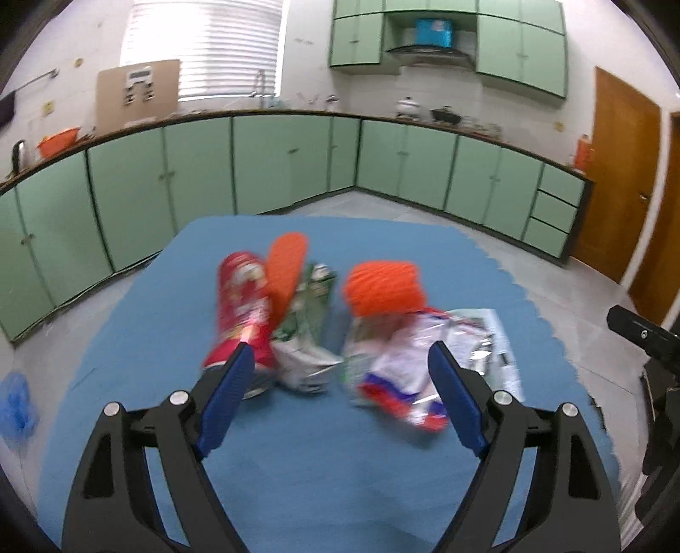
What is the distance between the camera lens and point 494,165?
1.634 meters

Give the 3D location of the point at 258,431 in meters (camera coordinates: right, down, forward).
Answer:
(-0.062, 0.111, 0.161)

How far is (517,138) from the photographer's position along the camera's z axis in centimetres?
177.7

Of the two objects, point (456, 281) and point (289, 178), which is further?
point (289, 178)

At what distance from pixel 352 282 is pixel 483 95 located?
8.857 feet

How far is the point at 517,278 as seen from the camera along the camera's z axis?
1.374m

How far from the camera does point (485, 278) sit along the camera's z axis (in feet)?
1.140

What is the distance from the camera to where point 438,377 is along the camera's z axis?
0.100 meters

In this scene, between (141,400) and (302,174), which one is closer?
(141,400)

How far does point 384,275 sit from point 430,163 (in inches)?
84.11

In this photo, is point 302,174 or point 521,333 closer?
point 521,333

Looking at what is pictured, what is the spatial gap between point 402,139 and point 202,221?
206.0cm

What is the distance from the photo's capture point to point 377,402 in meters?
0.178

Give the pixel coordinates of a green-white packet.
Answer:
(314, 334)

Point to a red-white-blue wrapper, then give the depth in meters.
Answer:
(404, 383), 0.177 meters

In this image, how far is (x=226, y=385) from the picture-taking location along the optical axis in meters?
0.083

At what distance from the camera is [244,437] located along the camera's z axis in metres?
0.155

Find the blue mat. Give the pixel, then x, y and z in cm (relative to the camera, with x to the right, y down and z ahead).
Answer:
(322, 459), at (-1.4, 12.3, 14.9)

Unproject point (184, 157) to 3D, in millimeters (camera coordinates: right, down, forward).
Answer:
(-860, -661, 1114)

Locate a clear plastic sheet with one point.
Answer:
[485, 335]

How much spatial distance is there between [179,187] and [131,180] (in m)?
0.298

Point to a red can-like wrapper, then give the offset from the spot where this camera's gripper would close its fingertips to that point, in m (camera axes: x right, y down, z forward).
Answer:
(242,306), offset (-0.081, -0.013, 0.069)
